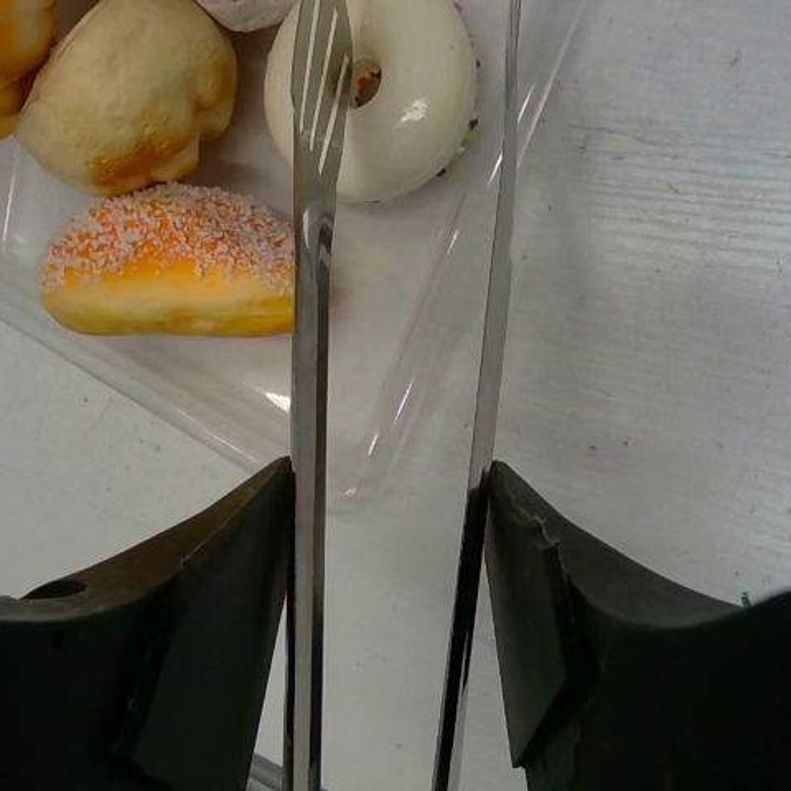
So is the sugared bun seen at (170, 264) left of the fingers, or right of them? left
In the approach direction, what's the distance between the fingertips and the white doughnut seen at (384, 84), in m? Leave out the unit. 0.112
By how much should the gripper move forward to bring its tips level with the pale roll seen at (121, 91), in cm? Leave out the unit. 10.6
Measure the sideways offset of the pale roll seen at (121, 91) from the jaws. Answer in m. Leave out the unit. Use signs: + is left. 0.080
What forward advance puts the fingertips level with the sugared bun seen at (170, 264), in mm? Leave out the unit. 79
